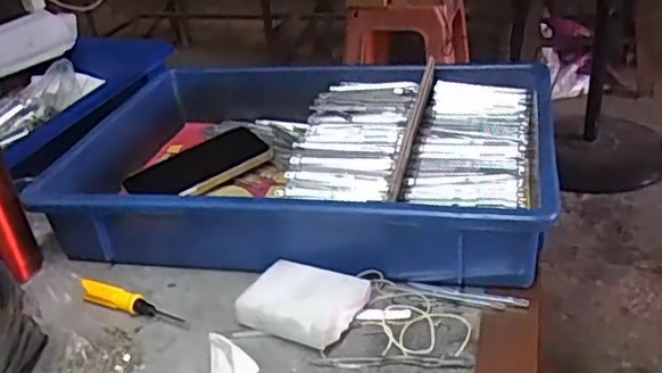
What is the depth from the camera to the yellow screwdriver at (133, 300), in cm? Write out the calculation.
Edges: (82, 288), (184, 318)
Actual size parallel to the image plane ≈ 8.4 cm
Apparent size = √((184 − 82)² + (318 − 288)²) = 106 px
Focal length ≈ 670 px
Depth = focal length × actual size ÷ apparent size = 670 × 8.4 ÷ 106 = 53.1 cm
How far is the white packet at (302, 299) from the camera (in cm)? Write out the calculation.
Edges: (248, 286), (352, 321)
Actual size parallel to the image plane ≈ 8.2 cm
Apparent size = √((352 − 248)² + (321 − 286)²) = 110 px
Depth = focal length × actual size ÷ apparent size = 670 × 8.2 ÷ 110 = 49.9 cm
